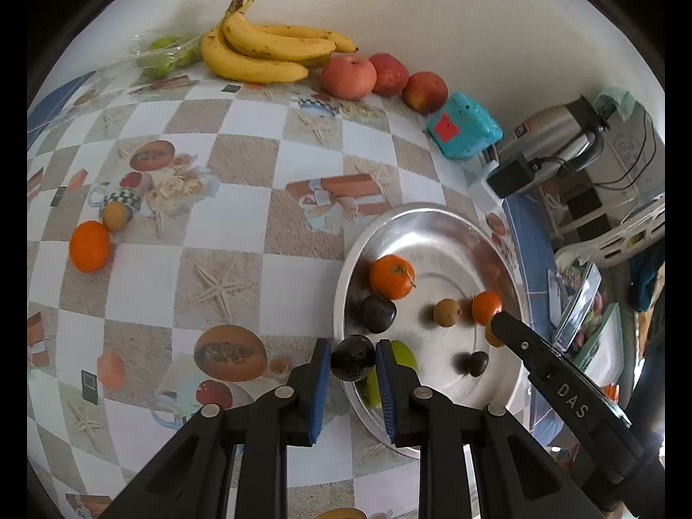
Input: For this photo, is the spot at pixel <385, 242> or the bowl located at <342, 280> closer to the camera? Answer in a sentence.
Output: It's the bowl located at <342, 280>.
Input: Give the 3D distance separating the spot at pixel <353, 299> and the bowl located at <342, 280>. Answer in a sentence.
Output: The distance is about 0.028 m.
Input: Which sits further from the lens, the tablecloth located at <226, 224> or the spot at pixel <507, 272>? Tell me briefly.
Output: Farther: the spot at pixel <507, 272>
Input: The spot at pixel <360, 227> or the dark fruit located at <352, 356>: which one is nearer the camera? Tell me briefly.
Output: The dark fruit located at <352, 356>, I think.
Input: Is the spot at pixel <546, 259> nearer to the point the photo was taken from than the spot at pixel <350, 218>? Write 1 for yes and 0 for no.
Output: 0
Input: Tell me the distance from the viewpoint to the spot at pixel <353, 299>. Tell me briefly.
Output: Depth: 0.185 m.
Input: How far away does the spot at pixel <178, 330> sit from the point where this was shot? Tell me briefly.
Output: Looks like 0.139 m.
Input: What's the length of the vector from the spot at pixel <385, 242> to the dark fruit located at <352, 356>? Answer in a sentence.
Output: My estimate is 0.117 m.
